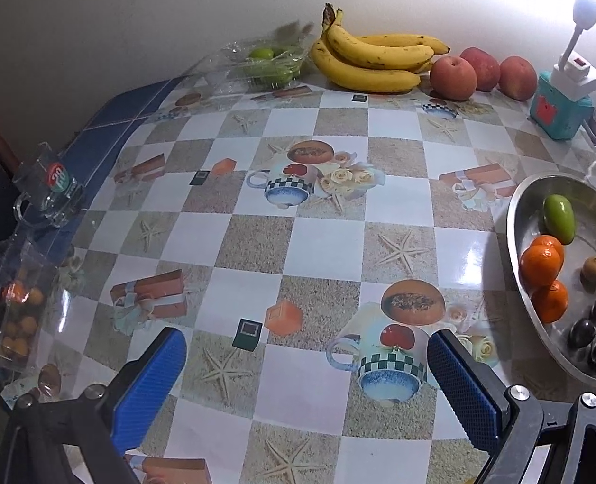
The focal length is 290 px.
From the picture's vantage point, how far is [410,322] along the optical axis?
0.676 feet

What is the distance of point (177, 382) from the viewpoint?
20.6cm

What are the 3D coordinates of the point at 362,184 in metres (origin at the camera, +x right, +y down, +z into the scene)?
(0.064, -0.058, 0.285)

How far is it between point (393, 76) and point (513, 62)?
0.23 meters

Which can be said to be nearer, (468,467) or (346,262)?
(468,467)

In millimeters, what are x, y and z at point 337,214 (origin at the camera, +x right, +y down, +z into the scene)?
(37, -26, 271)

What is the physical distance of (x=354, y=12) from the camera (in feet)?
1.25

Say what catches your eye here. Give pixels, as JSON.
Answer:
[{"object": "glass mug", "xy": [48, 190]}]

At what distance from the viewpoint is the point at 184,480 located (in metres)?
0.16

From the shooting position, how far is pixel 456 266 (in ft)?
0.73

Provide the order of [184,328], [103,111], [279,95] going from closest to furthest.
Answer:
1. [184,328]
2. [279,95]
3. [103,111]

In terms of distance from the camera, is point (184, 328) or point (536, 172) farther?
point (536, 172)

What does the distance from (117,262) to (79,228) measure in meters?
0.12

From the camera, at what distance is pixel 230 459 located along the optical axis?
16.8 cm

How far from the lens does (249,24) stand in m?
0.43

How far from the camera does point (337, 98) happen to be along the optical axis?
372mm

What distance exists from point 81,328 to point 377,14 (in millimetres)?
624

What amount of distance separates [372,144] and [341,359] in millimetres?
234
